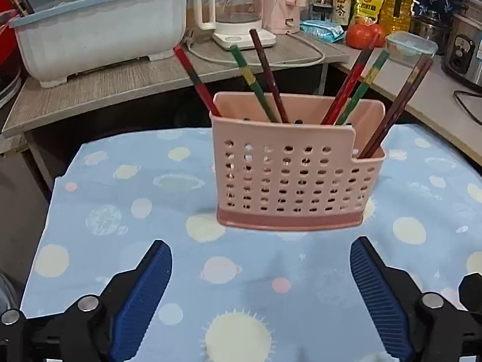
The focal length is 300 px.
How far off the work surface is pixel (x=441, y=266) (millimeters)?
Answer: roughly 0 millimetres
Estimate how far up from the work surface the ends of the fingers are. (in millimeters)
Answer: roughly 173 millimetres
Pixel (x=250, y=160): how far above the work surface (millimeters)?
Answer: roughly 98 millimetres
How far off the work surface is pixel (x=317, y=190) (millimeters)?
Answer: roughly 58 millimetres
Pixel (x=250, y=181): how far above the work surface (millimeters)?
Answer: roughly 70 millimetres
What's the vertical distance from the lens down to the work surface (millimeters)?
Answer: roughly 281 millimetres
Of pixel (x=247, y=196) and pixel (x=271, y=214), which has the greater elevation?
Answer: pixel (x=247, y=196)
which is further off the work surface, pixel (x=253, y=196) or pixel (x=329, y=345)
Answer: pixel (x=253, y=196)
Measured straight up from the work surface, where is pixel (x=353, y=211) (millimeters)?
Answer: roughly 22 millimetres
